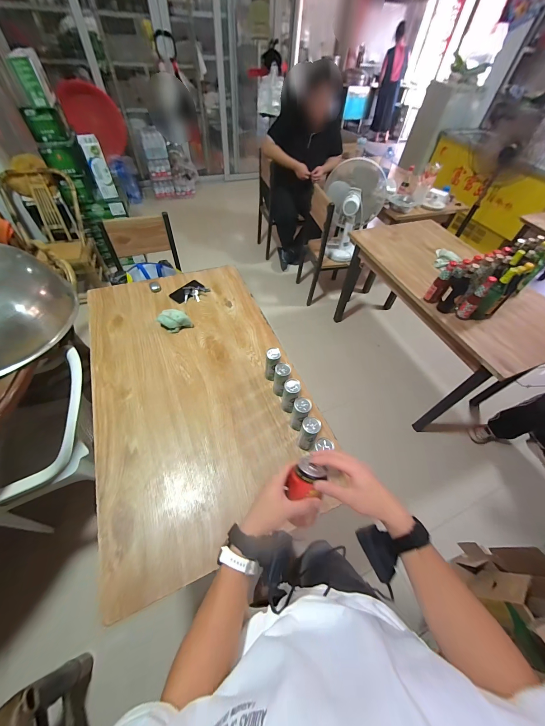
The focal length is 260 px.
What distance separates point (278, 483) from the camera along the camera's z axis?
451mm

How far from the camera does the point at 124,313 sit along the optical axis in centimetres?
111.0

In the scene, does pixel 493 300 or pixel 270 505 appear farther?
pixel 493 300

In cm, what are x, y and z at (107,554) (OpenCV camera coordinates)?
(-40.1, 46.5, 63.8)

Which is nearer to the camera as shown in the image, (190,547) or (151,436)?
(190,547)

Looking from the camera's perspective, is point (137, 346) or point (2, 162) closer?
point (137, 346)

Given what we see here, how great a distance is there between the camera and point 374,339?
81.30 inches

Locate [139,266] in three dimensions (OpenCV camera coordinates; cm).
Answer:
(-70.1, -51.2, 138.7)

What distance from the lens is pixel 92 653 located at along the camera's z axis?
102.6 cm

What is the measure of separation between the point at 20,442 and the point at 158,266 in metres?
1.043

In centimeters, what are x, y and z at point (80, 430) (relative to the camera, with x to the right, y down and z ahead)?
(-77.4, 27.3, 105.8)

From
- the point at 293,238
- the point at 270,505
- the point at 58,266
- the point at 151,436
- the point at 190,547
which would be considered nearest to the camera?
the point at 270,505

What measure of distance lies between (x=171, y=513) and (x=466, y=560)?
1.223 meters

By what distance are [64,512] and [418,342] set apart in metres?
2.324

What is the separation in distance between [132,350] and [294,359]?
1.480 m

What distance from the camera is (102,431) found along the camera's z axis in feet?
2.653

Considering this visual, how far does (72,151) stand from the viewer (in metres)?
1.695

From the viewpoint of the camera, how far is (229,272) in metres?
1.318

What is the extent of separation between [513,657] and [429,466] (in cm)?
172.4

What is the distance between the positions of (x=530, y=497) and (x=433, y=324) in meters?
0.987

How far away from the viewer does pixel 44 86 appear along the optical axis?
151.2 cm

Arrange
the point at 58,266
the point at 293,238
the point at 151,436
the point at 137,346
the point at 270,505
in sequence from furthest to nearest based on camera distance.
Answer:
the point at 293,238 → the point at 58,266 → the point at 137,346 → the point at 151,436 → the point at 270,505

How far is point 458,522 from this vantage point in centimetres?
115.4
